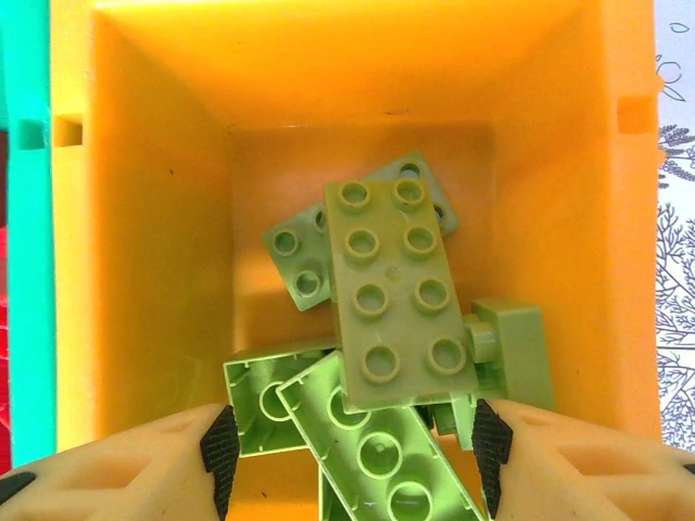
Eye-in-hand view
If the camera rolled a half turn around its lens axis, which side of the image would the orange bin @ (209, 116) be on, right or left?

Right

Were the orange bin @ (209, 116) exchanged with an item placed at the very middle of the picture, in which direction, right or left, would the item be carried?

Left

